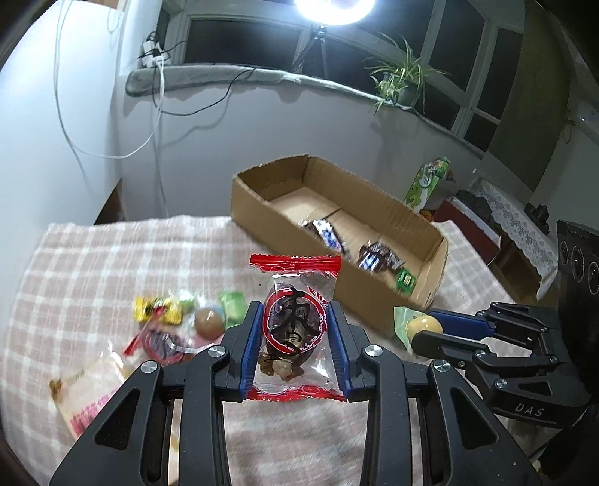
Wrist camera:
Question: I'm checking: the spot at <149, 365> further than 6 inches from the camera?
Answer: no

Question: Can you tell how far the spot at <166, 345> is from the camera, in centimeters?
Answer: 13.5 centimeters

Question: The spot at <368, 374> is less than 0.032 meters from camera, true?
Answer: no

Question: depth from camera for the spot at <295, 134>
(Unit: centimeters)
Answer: 61.9 centimeters

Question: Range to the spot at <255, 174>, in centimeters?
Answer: 29.2 centimeters

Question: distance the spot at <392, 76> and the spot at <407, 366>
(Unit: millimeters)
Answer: 762 millimeters

